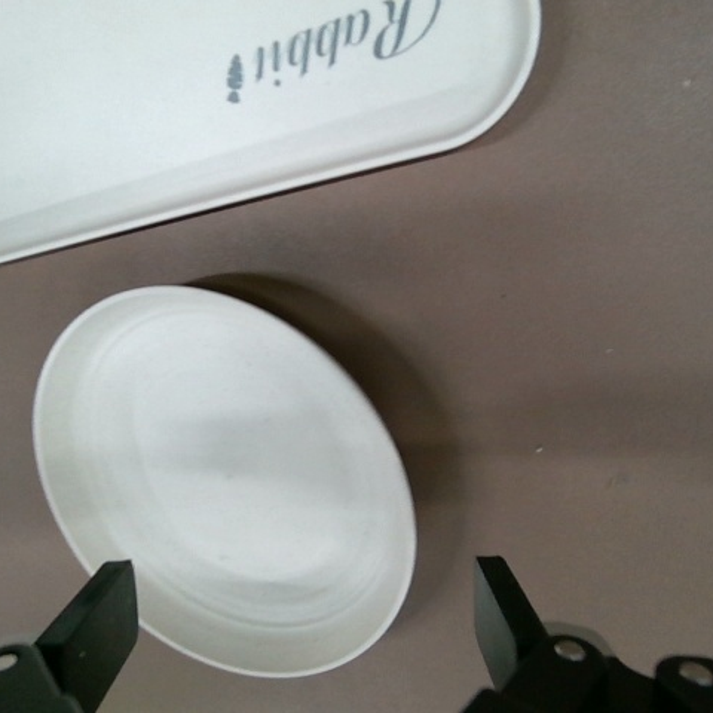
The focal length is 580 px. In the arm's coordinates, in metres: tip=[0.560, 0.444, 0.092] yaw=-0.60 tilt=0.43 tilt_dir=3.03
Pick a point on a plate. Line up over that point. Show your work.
Plate: at (213, 453)
Going straight down, the gripper lands at: (385, 453)
Error right in the picture ≈ -0.092 m
Error up in the picture ≈ -0.023 m
Picture right, in the arm's axes = (cos(yaw), sin(yaw)) = (cos(-0.60), sin(-0.60)) = (0.825, -0.565)
Picture up, in the arm's axes = (-sin(yaw), cos(yaw)) = (0.565, 0.825)
Move = error right · picture right + error up · picture up = -0.092 · (0.825, -0.565) + (-0.023) · (0.565, 0.825) = (-0.089, 0.033) m
Goal = tip + move = (0.560, 0.444) + (-0.089, 0.033) = (0.471, 0.477) m
Distance to move = √((-0.089)² + 0.033²) = 0.095 m
Already lined up (within 0.02 m)? 0.095 ≥ 0.02, so no
